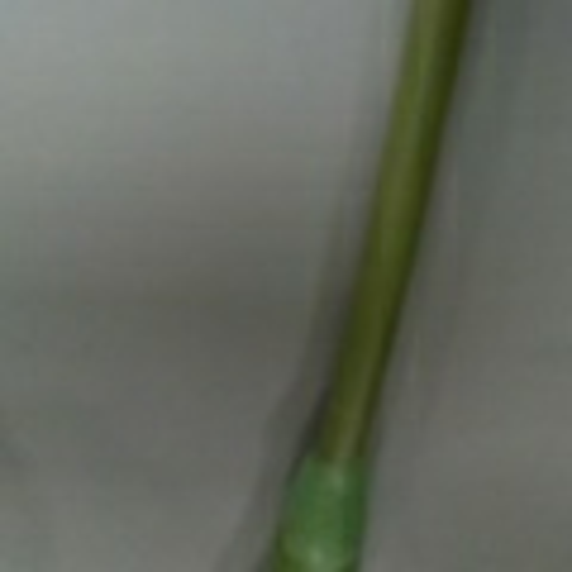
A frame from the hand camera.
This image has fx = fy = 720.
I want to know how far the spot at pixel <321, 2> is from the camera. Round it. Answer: Approximately 18 cm.
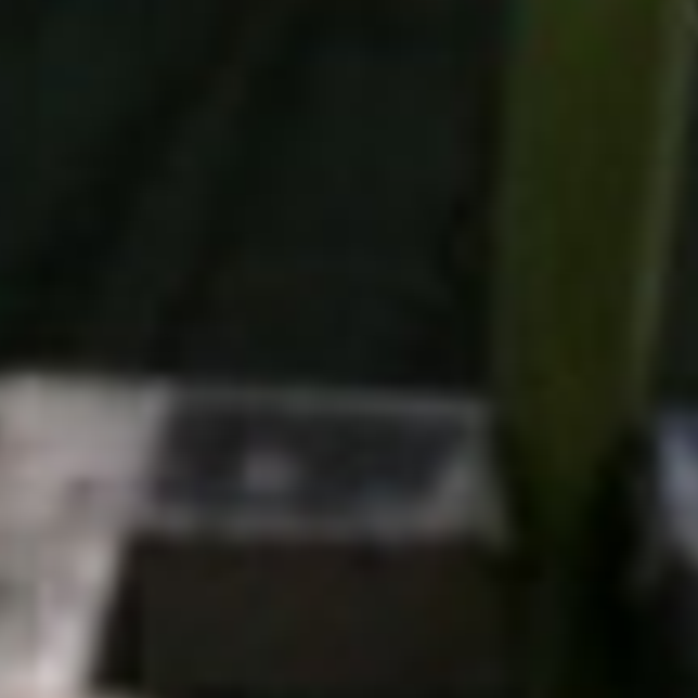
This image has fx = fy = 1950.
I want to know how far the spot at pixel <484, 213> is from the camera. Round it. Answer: Approximately 110 cm.
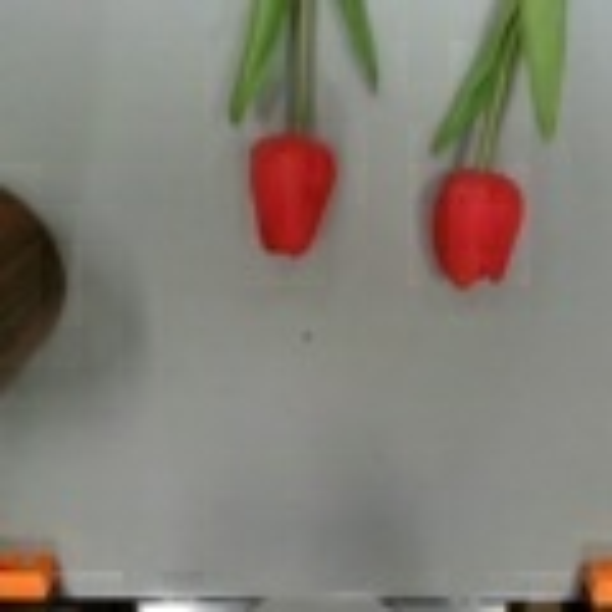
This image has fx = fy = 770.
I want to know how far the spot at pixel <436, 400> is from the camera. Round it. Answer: Approximately 35 cm.
